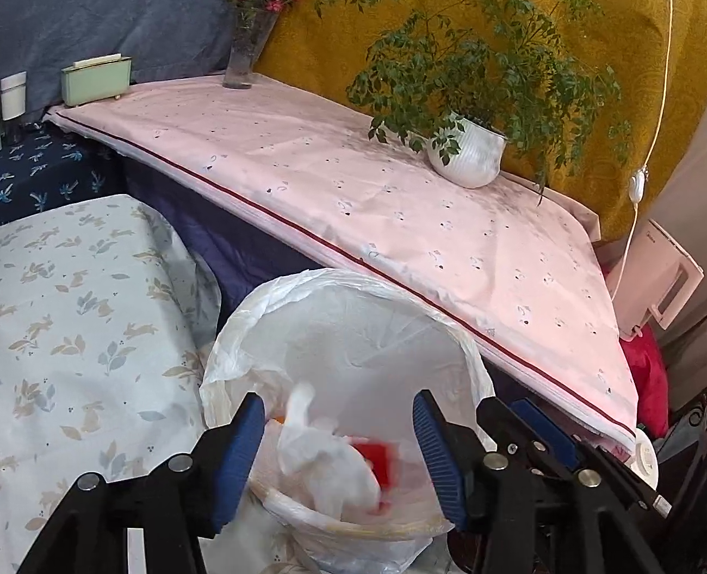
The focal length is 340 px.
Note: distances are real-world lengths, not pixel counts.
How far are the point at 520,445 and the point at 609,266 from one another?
2.606 feet

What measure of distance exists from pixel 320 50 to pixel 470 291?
0.942 metres

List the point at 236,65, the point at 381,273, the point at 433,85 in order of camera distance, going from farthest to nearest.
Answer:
the point at 236,65 > the point at 433,85 > the point at 381,273

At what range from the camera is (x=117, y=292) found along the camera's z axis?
0.252m

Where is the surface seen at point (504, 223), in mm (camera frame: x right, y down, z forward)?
(276, -119, 559)

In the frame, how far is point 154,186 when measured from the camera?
63.4 cm

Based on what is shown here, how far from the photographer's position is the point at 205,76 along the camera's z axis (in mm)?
913

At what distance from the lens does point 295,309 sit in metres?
0.321

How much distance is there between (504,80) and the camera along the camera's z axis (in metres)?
0.444

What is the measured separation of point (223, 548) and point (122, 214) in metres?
0.380

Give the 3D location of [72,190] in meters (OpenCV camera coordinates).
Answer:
(-0.607, -0.226, 0.515)

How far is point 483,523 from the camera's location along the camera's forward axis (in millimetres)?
60

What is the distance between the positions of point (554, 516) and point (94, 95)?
3.320ft

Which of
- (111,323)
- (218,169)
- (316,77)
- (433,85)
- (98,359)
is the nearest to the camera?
(98,359)

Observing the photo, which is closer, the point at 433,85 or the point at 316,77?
the point at 433,85

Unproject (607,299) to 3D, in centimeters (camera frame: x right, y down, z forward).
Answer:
(47.4, 1.3, 49.3)

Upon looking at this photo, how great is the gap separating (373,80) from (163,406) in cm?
64.9

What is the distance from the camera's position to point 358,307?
357mm

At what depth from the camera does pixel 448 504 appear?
0.072 meters

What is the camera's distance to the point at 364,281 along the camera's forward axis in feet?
1.116

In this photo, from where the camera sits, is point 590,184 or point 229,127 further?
point 590,184

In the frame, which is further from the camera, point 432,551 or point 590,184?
point 432,551

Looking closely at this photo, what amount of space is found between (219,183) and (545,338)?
433mm
